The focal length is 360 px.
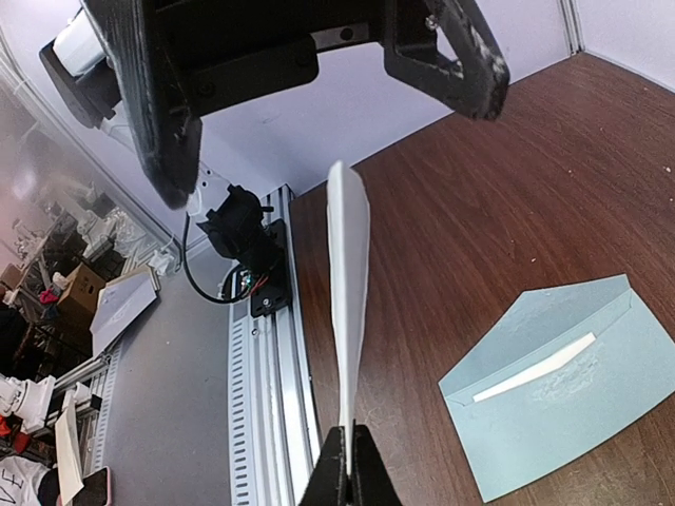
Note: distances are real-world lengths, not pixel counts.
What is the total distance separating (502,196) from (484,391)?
0.841 feet

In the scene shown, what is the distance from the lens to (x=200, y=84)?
0.384ft

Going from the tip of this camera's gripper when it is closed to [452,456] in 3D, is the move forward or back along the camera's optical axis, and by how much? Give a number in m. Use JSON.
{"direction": "forward", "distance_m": 0.181}

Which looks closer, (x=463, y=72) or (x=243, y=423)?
(x=463, y=72)

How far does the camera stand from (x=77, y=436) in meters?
0.540

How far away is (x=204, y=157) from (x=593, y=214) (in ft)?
2.140

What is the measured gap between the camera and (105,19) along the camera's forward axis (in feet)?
0.206

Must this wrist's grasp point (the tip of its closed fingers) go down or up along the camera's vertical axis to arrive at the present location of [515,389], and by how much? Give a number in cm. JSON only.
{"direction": "down", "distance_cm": 7.1}

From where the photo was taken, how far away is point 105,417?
0.537 meters

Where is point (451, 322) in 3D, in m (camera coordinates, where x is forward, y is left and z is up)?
(0.364, -0.116, -0.076)

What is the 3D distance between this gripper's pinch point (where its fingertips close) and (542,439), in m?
0.247

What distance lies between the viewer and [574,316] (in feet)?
0.943

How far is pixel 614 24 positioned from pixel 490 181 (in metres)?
0.454

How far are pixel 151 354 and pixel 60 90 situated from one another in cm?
48.3

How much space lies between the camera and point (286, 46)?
118mm

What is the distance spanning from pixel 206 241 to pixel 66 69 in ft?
1.642

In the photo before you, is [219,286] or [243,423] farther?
[219,286]

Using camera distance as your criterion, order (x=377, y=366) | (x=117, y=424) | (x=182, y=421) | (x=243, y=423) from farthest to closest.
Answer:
(x=117, y=424) → (x=182, y=421) → (x=243, y=423) → (x=377, y=366)

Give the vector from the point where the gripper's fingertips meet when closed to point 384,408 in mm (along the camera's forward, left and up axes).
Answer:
(244, -41, -104)

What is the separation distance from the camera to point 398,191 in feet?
1.782

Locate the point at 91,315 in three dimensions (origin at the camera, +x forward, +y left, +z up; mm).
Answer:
(2374, 2035, -525)

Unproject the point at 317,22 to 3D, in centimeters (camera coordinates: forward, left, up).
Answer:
(12.1, 1.0, 8.9)

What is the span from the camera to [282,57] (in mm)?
120

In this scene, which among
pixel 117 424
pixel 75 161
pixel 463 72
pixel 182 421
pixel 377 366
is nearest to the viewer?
pixel 463 72

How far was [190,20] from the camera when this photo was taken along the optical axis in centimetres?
10.4

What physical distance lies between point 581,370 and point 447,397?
0.425ft

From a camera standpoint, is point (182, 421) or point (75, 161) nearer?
point (182, 421)
